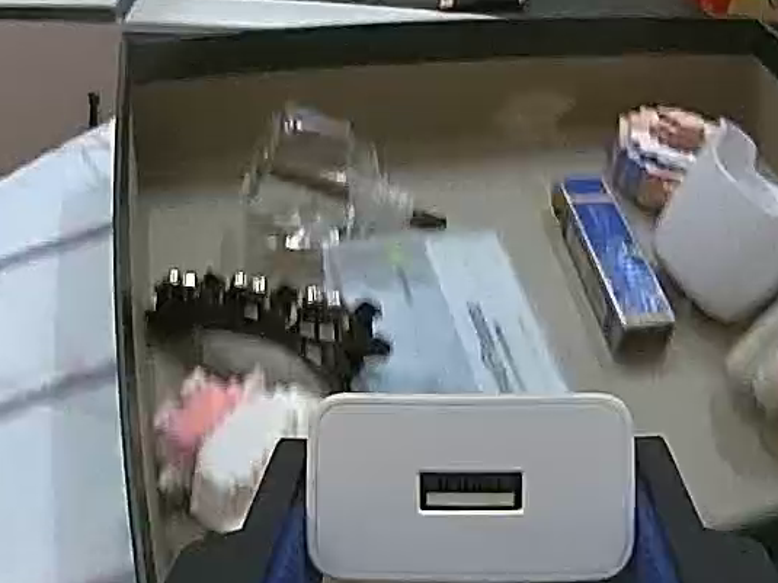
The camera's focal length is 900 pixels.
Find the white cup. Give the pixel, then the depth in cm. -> (x=732, y=221), 28.3 centimeters
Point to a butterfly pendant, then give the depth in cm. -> Butterfly pendant not found
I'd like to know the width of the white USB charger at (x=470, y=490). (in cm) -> 2.2 centimeters
